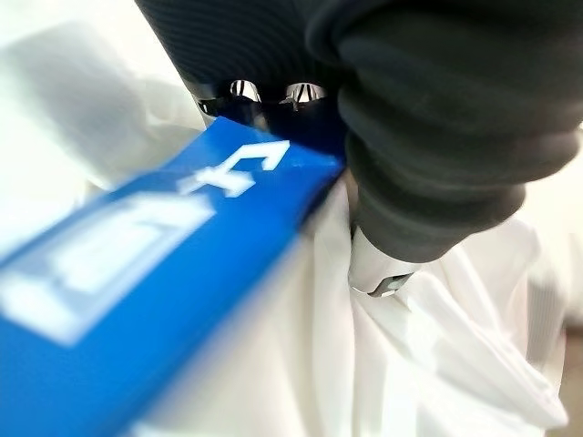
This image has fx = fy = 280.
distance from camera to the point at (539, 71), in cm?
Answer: 5.1 centimetres
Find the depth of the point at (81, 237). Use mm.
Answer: 127 millimetres
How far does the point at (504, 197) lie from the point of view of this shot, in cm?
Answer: 8.2 centimetres
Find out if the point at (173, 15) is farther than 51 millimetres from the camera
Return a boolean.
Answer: true
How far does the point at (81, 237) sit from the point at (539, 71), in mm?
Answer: 162 millimetres
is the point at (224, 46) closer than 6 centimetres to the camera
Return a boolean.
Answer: false
